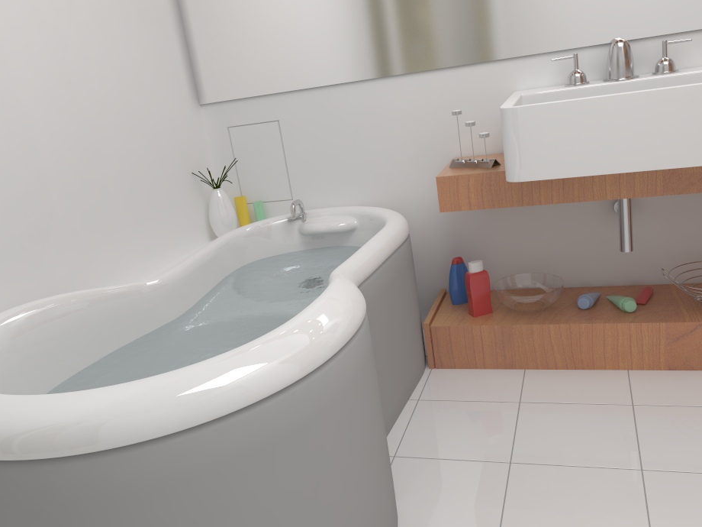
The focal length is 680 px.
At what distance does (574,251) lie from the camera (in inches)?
101

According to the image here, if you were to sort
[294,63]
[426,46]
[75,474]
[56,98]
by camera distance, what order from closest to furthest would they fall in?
1. [75,474]
2. [56,98]
3. [426,46]
4. [294,63]

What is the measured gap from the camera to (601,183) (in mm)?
2110

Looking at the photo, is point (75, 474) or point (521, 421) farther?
point (521, 421)

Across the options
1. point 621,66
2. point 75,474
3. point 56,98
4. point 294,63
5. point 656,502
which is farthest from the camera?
point 294,63

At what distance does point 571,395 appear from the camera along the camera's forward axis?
7.13 ft

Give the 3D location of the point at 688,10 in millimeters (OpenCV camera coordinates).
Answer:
(1087, -815, 2196)

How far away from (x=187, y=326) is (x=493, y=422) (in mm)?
981

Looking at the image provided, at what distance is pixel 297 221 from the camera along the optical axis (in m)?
2.72

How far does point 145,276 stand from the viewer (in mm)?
2426

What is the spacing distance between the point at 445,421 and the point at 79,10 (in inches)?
69.4

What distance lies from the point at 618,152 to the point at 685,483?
88cm

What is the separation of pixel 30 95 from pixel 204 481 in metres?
1.36

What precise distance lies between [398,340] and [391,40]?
1115 mm

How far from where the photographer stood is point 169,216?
2.59 m

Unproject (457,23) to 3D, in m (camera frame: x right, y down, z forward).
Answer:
(0.38, -0.86, 2.42)

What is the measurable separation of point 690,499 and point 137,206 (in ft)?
6.27

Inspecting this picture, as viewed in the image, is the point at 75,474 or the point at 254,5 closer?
the point at 75,474

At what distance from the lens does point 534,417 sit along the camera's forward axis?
2.08 meters

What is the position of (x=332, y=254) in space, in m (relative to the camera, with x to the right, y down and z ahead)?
(-0.07, -0.03, 2.58)

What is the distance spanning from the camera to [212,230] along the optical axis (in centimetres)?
288

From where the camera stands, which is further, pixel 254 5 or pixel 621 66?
pixel 254 5

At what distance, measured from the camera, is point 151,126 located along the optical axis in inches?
98.5
